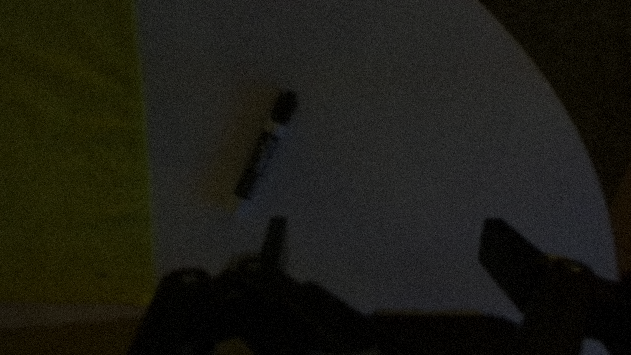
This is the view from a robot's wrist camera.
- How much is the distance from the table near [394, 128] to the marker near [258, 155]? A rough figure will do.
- The distance is about 13cm.
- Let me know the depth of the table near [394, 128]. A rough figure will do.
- 34cm, roughly.
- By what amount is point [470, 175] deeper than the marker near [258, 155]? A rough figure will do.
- About 5cm further away.
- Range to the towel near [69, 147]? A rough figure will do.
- Around 30cm.
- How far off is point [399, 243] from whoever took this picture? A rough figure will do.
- Its depth is about 39cm.
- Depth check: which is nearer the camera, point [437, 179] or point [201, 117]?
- Going with point [201, 117].
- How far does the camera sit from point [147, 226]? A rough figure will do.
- Estimated at 34cm.
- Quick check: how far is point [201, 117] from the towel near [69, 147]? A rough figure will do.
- ~11cm
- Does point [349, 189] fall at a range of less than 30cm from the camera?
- no
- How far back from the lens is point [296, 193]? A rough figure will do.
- Somewhere near 35cm.
